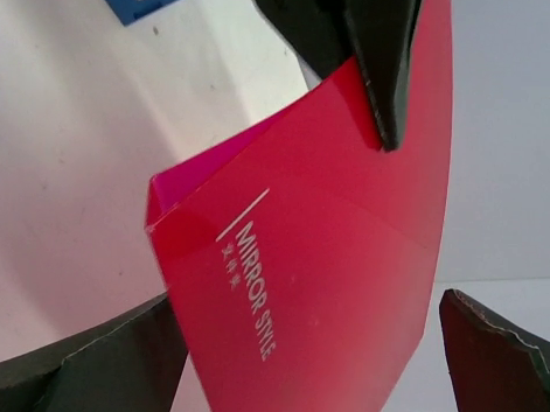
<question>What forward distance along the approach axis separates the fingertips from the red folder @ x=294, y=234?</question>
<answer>Roughly 1.4 cm</answer>
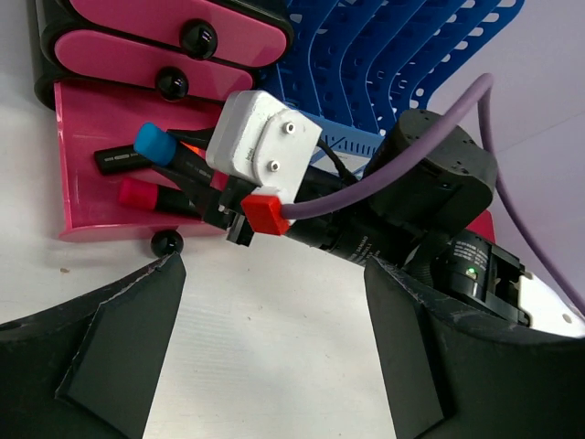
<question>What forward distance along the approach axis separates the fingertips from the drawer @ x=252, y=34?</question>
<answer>Roughly 24.0 cm</answer>
